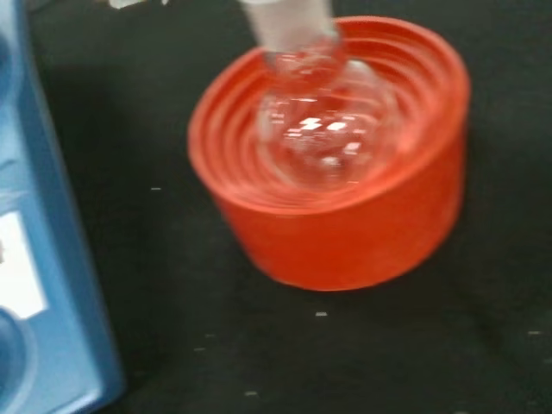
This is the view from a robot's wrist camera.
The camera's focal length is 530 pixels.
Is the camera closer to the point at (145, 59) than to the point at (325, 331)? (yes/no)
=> No.
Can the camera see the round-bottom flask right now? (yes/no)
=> Yes.
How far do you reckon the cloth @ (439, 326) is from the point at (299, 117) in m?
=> No cloth in this image.
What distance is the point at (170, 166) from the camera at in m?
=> 0.257 metres.
